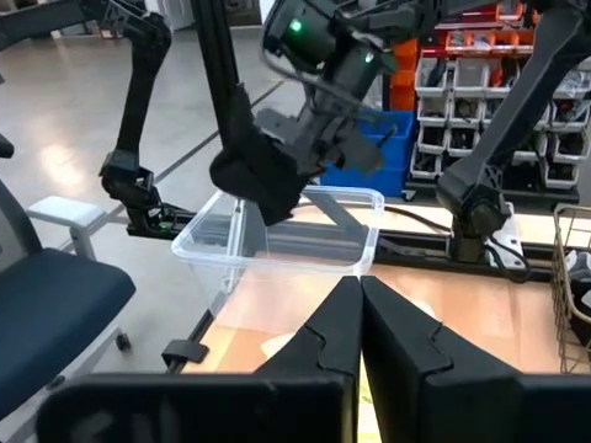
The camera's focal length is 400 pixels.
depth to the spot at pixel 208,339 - 0.58 metres
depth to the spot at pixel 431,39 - 2.07 metres
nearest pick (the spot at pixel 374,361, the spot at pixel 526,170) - the spot at pixel 374,361
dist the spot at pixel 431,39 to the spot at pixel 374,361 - 2.33 metres
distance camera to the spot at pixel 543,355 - 0.48 metres
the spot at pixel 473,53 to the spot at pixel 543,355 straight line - 1.82 metres
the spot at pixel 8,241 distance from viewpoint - 1.27 metres
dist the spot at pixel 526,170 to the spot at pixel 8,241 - 2.40 metres
